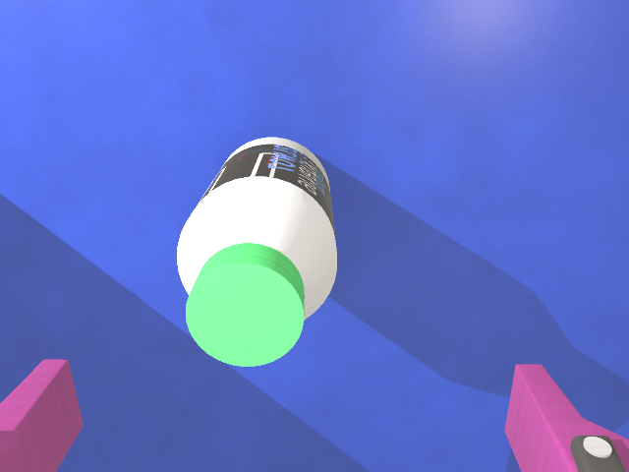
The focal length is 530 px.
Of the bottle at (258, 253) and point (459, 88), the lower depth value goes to the bottle at (258, 253).
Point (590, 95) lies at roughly 22.1 cm from the camera.
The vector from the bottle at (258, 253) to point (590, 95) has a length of 16.6 cm.
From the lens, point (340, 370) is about 27.0 cm away.
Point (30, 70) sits 21.7 cm from the camera.
